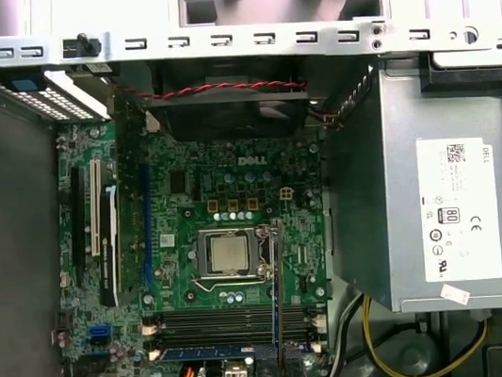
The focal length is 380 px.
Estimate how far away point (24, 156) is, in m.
0.30
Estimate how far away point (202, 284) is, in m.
0.34
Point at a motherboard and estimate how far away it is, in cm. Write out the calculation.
Pixel: (192, 248)
Endpoints: (60, 242), (324, 246)
Apparent size = sqrt((324 - 60)^2 + (246 - 242)^2) = 264 px
Actual size ≈ 24.2 cm
Distance from the camera = focal length * actual size / apparent size = 380 * 24.2 / 264 = 34.8 cm
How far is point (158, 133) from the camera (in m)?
0.35
